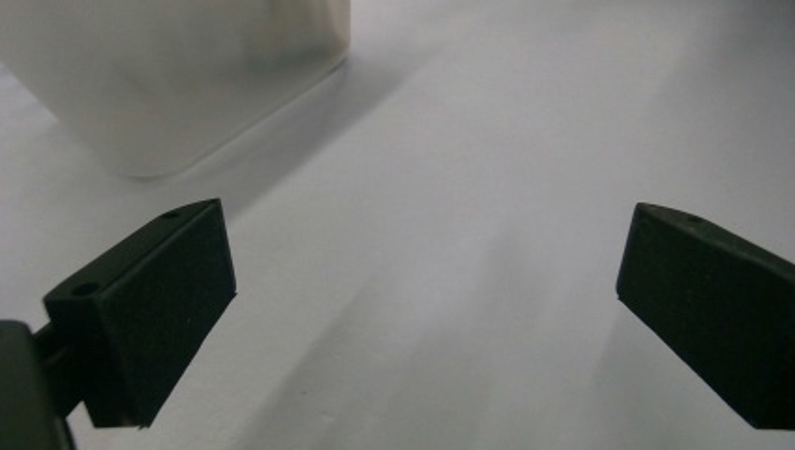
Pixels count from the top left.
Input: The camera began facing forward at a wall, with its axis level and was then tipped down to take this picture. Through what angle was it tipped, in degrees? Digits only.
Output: 54
